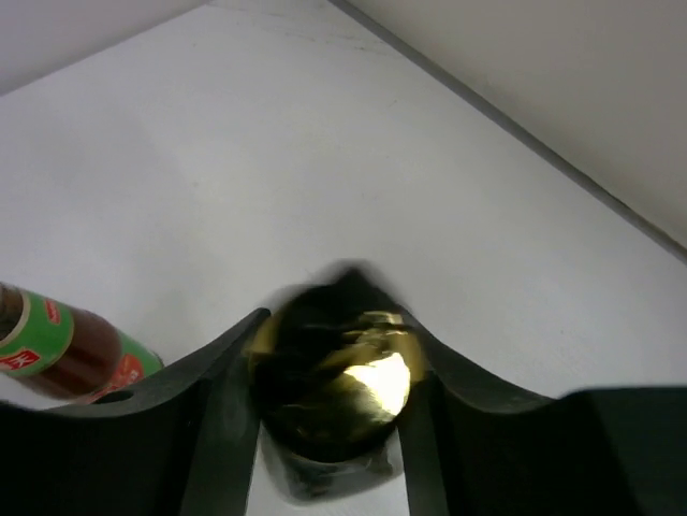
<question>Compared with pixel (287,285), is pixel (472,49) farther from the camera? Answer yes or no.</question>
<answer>yes</answer>
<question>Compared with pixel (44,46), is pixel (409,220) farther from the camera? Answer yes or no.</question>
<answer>no</answer>
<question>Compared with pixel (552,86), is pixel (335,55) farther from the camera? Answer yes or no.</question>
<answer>yes</answer>
